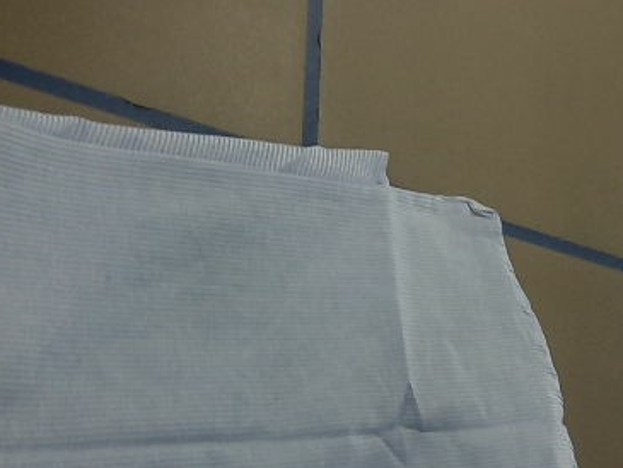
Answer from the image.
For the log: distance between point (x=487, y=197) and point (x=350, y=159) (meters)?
roughly 0.109m

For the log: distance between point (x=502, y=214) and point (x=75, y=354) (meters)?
roughly 0.280m

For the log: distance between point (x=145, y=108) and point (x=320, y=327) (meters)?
roughly 0.138m

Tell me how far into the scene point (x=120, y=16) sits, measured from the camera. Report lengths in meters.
The depth is 0.408m.

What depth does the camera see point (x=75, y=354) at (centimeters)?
I'd estimate 33.9cm.

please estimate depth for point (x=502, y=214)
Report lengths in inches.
It's roughly 19.7in from the lens.

